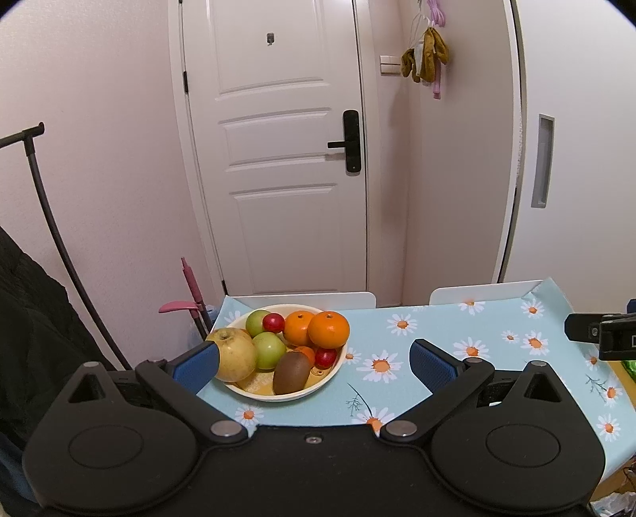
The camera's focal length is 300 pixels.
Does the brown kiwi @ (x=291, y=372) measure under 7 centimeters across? yes
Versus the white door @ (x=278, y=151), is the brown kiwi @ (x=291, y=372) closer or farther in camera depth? closer
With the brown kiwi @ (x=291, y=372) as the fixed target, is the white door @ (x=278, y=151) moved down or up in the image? down
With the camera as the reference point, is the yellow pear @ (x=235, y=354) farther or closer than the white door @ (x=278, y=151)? closer
